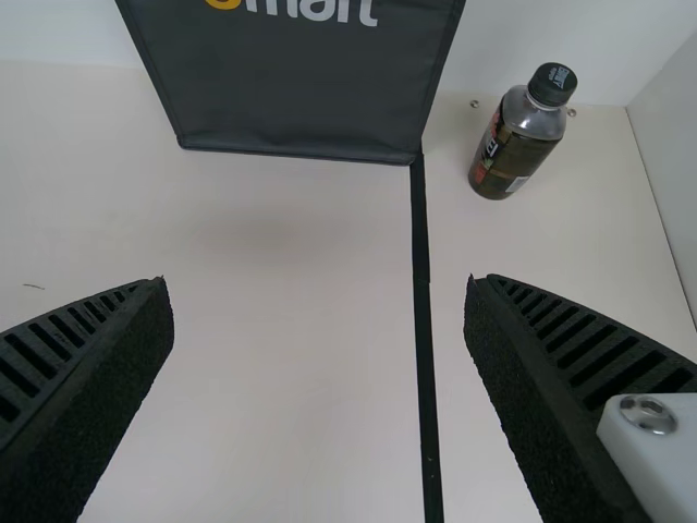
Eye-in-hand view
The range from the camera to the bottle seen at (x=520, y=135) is 17 inches.
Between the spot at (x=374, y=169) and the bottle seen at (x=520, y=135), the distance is 7 inches.
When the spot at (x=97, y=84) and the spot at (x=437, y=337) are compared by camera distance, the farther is the spot at (x=97, y=84).
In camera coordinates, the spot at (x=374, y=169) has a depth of 21 inches.
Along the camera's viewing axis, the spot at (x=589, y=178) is 22 inches out.
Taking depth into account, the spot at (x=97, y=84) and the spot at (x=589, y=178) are 26 inches apart.
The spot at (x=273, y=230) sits 19 inches from the camera.
